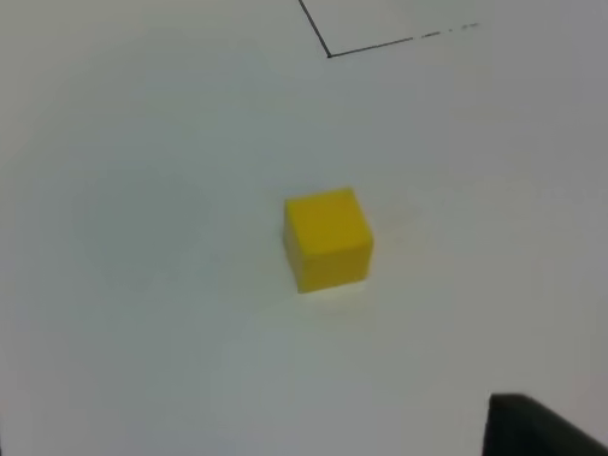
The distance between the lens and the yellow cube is thirty-seven centimetres.
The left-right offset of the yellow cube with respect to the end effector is five centimetres right.
